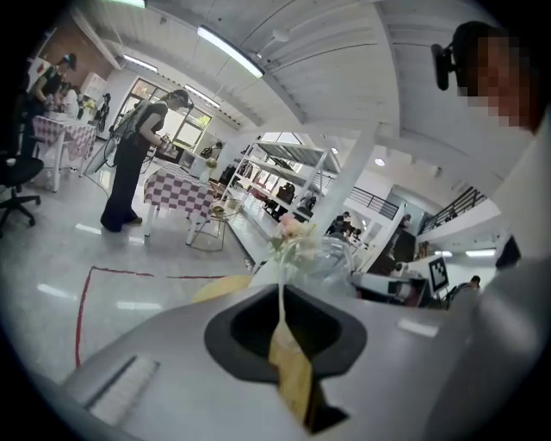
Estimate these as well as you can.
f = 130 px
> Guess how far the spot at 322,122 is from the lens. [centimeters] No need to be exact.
214 centimeters.
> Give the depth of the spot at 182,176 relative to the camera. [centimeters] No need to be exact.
116 centimeters.
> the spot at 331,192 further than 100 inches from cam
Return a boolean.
False
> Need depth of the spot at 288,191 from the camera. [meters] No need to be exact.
2.52 meters.
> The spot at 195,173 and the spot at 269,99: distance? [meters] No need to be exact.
2.51 meters.
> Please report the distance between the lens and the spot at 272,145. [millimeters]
2282 millimeters.
